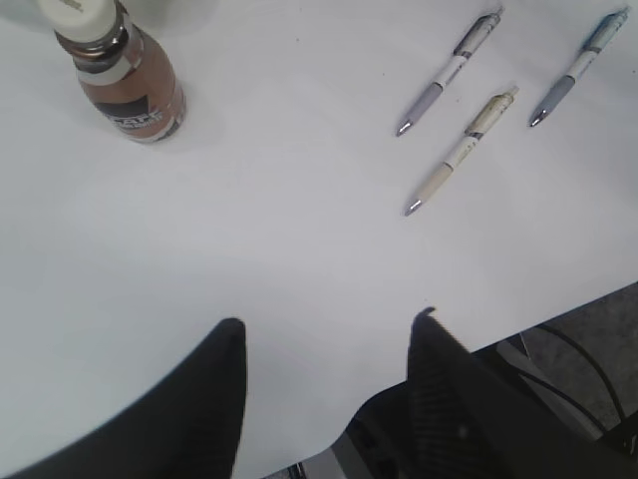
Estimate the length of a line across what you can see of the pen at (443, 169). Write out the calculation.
Actual size: about 15.0 cm
Endpoints: (405, 215), (513, 87)
Size in pixels = sqrt((513 - 405)^2 + (215 - 87)^2) = 167 px
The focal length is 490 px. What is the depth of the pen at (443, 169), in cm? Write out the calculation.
Depth = focal length * actual size / size in pixels = 490 * 15.0 / 167 = 44.0 cm
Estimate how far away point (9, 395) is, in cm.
36.4
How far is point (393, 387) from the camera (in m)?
0.41
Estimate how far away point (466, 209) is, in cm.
41.7
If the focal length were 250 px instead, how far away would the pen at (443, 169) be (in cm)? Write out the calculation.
Depth = focal length * actual size / size in pixels = 250 * 15.0 / 167 = 22.5 cm
